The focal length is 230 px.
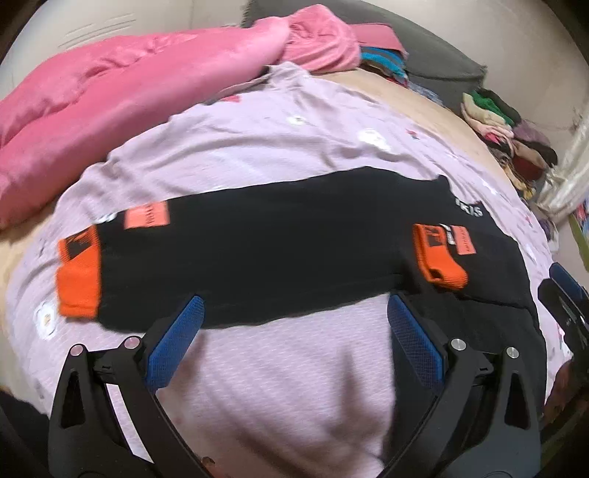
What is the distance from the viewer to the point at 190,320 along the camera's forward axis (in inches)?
3.84

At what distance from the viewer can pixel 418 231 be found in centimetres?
23.8

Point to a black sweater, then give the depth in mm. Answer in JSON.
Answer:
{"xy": [280, 242], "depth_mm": 194}

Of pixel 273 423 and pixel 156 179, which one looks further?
pixel 156 179

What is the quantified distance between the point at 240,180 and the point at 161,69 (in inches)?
10.30

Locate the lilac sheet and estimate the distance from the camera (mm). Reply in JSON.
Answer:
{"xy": [280, 386], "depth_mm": 125}

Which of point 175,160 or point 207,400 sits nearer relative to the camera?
point 207,400

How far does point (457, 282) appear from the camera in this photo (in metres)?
0.20

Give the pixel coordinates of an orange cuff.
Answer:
(79,283)

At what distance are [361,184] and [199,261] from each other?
0.19m

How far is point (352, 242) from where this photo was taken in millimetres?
207

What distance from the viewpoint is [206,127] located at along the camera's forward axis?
277mm

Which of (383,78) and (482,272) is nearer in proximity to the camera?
(482,272)

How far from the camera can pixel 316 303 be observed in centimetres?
17.2

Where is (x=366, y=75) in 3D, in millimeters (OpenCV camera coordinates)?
(417, -919, 1026)

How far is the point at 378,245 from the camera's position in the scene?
20.7 cm

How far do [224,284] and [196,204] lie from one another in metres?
0.09

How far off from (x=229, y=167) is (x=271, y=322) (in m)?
0.18

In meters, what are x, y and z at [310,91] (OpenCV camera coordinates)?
(0.035, -0.309, 0.421)

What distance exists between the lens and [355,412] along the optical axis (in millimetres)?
121
